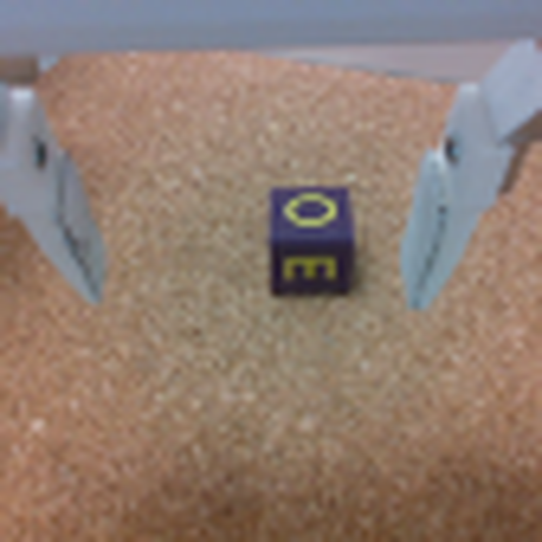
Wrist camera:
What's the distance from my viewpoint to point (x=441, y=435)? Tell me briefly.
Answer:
0.249 m from the camera.
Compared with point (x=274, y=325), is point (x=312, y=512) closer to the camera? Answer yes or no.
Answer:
yes
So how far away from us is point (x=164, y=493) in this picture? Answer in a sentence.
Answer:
Its depth is about 0.236 m.
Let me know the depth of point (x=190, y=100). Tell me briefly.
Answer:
Somewhere near 0.403 m.
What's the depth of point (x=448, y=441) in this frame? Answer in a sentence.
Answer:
It's about 0.247 m away.
